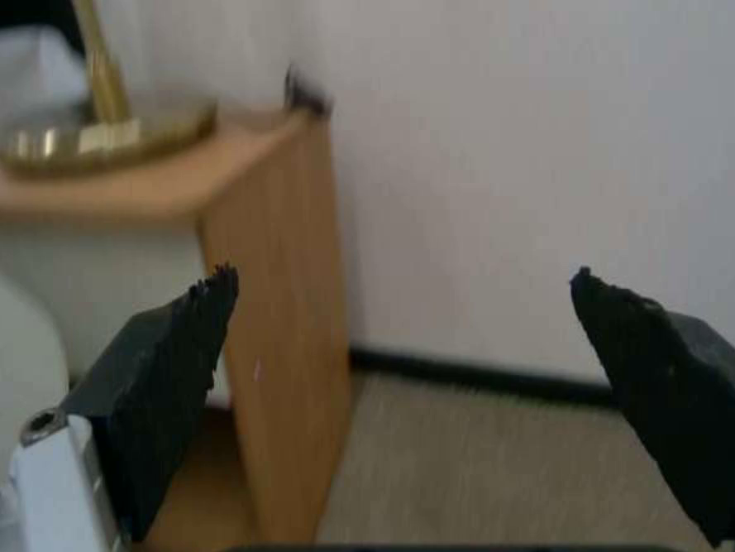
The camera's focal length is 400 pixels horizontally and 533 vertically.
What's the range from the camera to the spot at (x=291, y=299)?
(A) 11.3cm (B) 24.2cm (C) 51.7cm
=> C
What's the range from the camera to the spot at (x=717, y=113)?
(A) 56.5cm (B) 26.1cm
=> A
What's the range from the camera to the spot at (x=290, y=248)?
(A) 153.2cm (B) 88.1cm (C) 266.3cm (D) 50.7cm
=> D
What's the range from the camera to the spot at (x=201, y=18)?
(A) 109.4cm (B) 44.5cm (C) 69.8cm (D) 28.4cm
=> C
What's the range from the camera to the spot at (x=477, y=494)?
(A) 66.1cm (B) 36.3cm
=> A
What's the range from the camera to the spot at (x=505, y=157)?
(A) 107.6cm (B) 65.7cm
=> B
